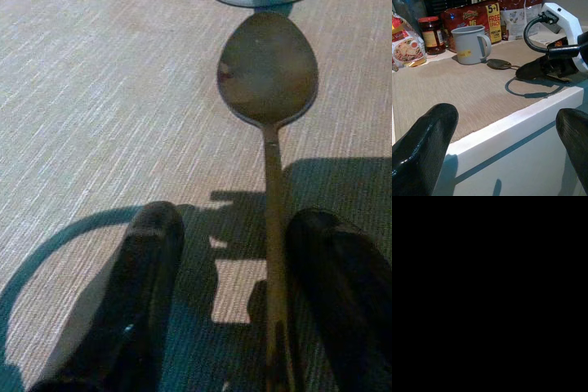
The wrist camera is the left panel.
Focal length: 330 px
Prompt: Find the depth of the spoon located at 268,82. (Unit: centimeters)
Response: approx. 14.2 cm

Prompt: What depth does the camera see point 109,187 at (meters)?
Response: approx. 0.126 m

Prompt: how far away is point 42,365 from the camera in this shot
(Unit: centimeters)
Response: approx. 9.5 cm

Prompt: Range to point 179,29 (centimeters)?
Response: approx. 17.5 cm

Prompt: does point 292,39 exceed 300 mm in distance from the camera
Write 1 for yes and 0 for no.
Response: 0

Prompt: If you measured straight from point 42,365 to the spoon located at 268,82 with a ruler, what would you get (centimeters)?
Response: approx. 13.1 cm

